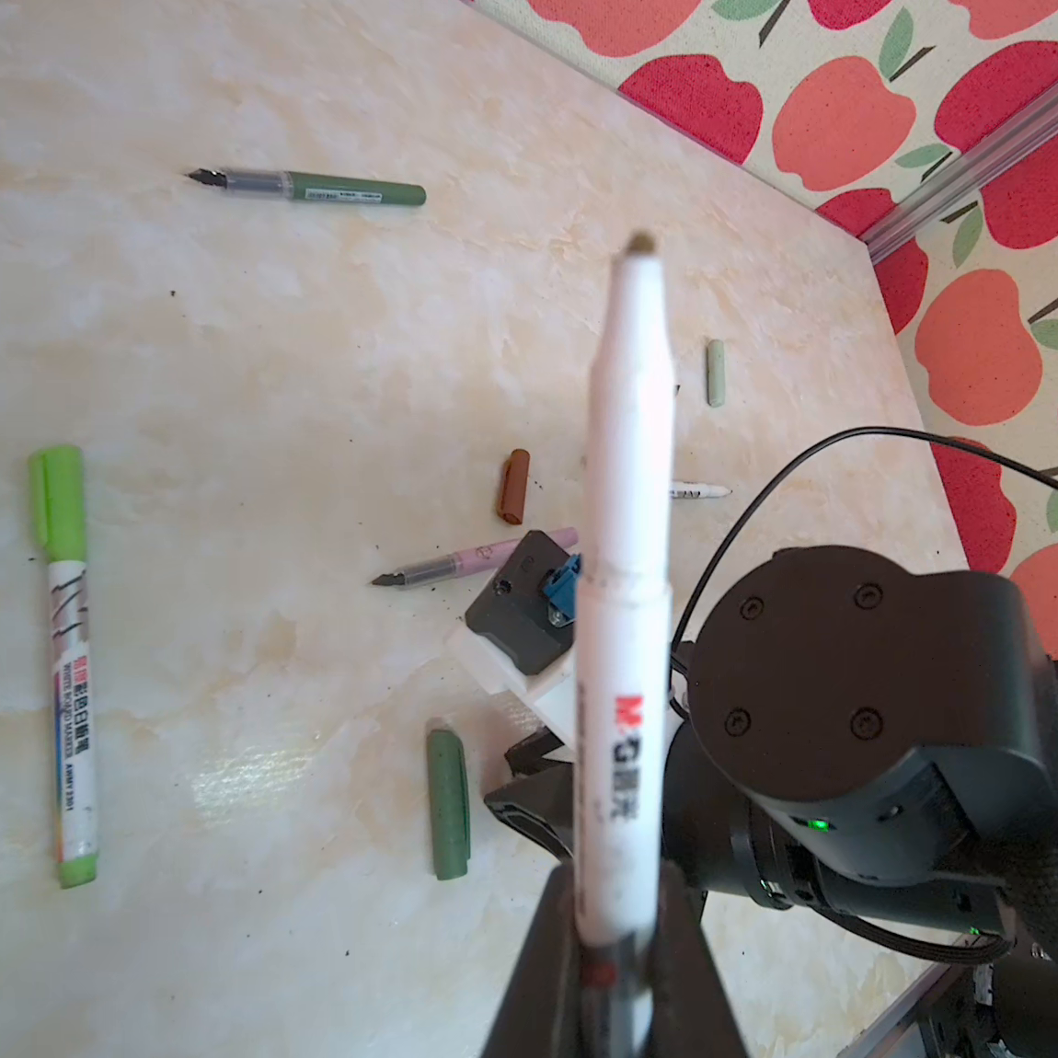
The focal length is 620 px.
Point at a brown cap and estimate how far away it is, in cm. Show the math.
Position in the image: (515, 486)
Edges: (507, 523), (518, 448)
Apparent span = √((518 - 507)² + (523 - 448)²) = 76 px
Real span ≈ 4.3 cm
Depth = focal length · real span / apparent span = 620 · 4.3 / 76 = 35.1 cm
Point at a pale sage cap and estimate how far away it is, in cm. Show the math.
Position in the image: (715, 373)
Edges: (715, 339), (715, 407)
Apparent span = 407 - 339 = 68 px
Real span ≈ 5.7 cm
Depth = focal length · real span / apparent span = 620 · 5.7 / 68 = 52.0 cm
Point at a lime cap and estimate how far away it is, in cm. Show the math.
Position in the image: (63, 507)
Edges: (55, 446), (60, 560)
Apparent span = √((60 - 55)² + (560 - 446)²) = 114 px
Real span ≈ 4.0 cm
Depth = focal length · real span / apparent span = 620 · 4.0 / 114 = 21.8 cm
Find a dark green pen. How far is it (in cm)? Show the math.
Position in the image: (315, 185)
Edges: (187, 175), (425, 200)
Apparent span = √((425 - 187)² + (200 - 175)²) = 239 px
Real span ≈ 12.0 cm
Depth = focal length · real span / apparent span = 620 · 12.0 / 239 = 31.1 cm
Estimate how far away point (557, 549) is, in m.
0.218
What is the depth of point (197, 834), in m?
0.223
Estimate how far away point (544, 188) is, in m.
0.451
